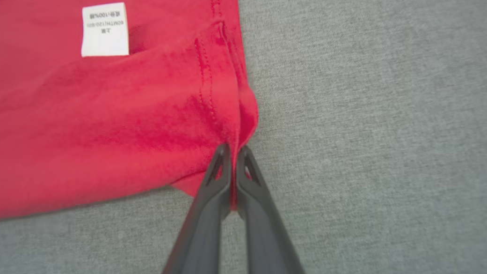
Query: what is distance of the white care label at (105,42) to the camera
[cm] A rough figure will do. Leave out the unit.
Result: 13
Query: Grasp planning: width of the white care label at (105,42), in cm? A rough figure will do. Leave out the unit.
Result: 3
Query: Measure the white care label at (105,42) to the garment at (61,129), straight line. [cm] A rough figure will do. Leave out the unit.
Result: 6
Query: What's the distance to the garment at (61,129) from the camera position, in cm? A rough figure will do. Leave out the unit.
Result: 13
